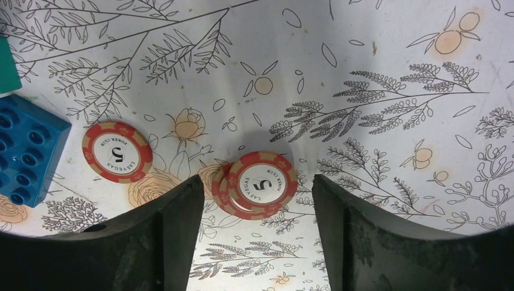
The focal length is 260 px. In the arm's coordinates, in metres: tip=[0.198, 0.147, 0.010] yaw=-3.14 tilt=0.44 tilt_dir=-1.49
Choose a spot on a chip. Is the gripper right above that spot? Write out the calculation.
Chip: pixel (116, 150)
Where the gripper would land: (258, 180)
Gap right in the picture: about -0.082 m
Gap up in the picture: about 0.016 m
Picture right, in the arm's axes = (cos(yaw), sin(yaw)) = (cos(-3.14), sin(-3.14)) = (-1.000, -0.002)
Picture up, in the arm's axes = (-sin(yaw), cos(yaw)) = (0.002, -1.000)
Move = gap right * picture right + gap up * picture up = -0.082 * (-1.000, -0.002) + 0.016 * (0.002, -1.000) = (0.082, -0.016) m
Goal = tip + move = (0.198, 0.147) + (0.082, -0.016) = (0.280, 0.131) m
Distance to move = sqrt(0.082^2 + (-0.016)^2) = 0.084 m
Lined up (within 0.02 m)? 0.084 >= 0.02, so no
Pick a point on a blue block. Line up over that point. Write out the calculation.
Blue block: pixel (34, 131)
Where the gripper would land: (258, 180)
Gap right in the picture: about -0.115 m
Gap up in the picture: about 0.032 m
Picture right, in the arm's axes = (cos(yaw), sin(yaw)) = (cos(-3.14), sin(-3.14)) = (-1.000, -0.002)
Picture up, in the arm's axes = (-sin(yaw), cos(yaw)) = (0.002, -1.000)
Move = gap right * picture right + gap up * picture up = -0.115 * (-1.000, -0.002) + 0.032 * (0.002, -1.000) = (0.115, -0.032) m
Goal = tip + move = (0.198, 0.147) + (0.115, -0.032) = (0.313, 0.115) m
Distance to move = sqrt(0.115^2 + (-0.032)^2) = 0.119 m
Lined up to begin with (within 0.02 m)? 0.119 >= 0.02, so no
